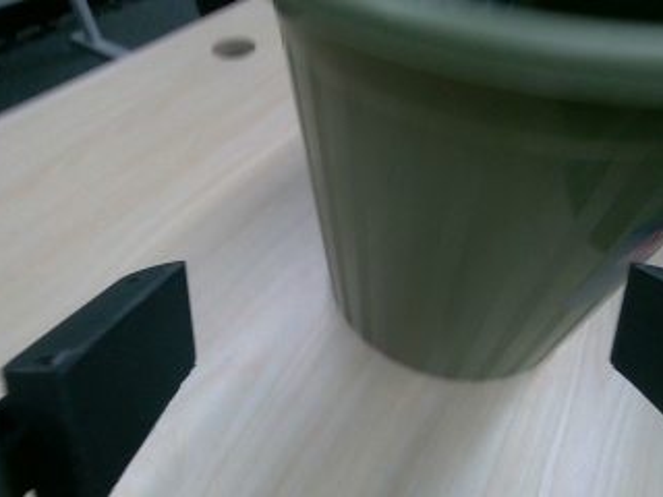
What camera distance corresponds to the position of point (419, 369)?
249 millimetres

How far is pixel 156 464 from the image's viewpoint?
0.740 feet

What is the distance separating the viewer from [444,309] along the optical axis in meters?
0.191

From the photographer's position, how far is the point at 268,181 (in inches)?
14.25

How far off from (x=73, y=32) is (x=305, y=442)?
2439 millimetres

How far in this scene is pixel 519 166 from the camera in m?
0.122

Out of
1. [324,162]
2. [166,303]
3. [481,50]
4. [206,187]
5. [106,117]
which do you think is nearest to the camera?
[166,303]

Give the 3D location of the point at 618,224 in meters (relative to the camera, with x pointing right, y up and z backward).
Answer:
(0.090, 0.008, -0.135)

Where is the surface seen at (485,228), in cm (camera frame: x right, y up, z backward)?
(5.1, 0.7, -14.5)

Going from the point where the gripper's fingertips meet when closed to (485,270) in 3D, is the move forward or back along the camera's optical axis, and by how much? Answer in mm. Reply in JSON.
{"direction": "forward", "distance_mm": 48}

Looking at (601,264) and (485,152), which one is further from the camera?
(601,264)

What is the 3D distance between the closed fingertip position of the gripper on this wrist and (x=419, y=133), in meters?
0.045

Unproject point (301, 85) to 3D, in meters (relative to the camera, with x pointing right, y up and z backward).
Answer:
(-0.010, 0.057, -0.158)

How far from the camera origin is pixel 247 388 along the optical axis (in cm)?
25.0

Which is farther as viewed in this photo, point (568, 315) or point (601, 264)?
point (568, 315)

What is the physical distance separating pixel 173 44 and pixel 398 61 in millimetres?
490

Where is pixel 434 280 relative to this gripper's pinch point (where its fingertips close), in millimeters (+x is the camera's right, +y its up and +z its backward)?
(24, -5, -65)

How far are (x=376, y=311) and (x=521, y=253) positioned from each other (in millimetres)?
93

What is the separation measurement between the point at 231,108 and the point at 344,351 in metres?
0.277

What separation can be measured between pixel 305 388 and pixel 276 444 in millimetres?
32

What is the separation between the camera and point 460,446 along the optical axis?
225 millimetres

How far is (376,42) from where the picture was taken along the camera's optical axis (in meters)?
0.115

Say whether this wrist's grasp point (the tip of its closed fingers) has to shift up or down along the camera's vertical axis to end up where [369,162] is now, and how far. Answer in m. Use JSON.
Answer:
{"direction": "up", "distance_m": 0.036}

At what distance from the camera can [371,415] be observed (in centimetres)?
23.7

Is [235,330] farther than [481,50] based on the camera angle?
Yes

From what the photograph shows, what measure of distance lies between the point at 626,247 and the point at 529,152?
6.1cm

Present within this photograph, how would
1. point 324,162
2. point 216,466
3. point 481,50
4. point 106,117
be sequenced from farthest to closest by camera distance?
point 106,117
point 216,466
point 324,162
point 481,50
